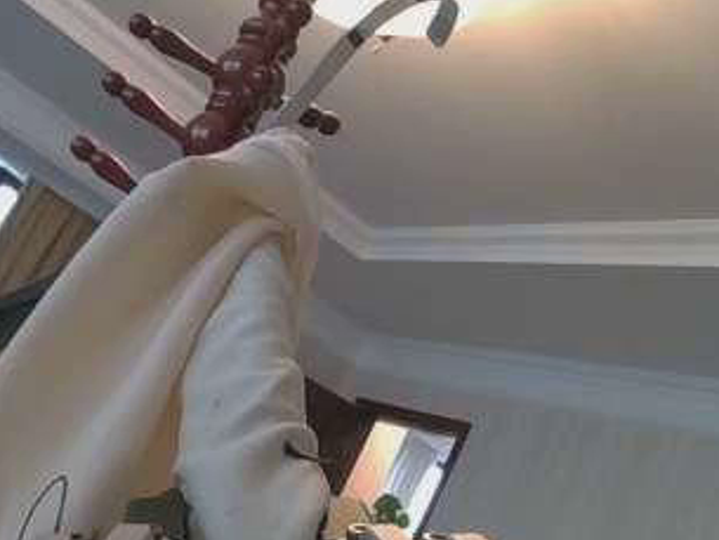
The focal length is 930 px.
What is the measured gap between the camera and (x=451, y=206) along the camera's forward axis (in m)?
4.04

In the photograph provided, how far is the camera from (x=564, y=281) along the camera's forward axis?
3.88 m

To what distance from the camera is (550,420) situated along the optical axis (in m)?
4.70

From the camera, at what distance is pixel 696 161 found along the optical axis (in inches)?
118.80

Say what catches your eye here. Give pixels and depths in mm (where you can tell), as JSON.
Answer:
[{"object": "reddish-brown wooden stand", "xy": [265, 43], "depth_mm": 1063}, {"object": "clothes hanger", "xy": [373, 17]}]

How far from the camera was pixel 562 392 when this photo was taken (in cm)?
473.4

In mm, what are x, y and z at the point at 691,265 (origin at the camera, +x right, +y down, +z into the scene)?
(1081, -12, 3285)

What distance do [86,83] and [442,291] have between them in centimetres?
194.6

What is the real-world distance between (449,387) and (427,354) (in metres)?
0.33

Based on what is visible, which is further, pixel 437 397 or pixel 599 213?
pixel 437 397

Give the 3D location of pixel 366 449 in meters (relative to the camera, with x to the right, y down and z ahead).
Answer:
(0.032, 1.056, 5.489)

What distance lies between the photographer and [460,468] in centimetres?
490.2

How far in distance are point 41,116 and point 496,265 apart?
7.587 feet

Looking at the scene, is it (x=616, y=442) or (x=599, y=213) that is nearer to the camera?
(x=599, y=213)

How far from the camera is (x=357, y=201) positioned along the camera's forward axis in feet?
14.43

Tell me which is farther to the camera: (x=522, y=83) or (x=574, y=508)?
(x=574, y=508)

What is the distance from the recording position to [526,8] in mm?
2650

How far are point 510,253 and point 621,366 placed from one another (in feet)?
3.22
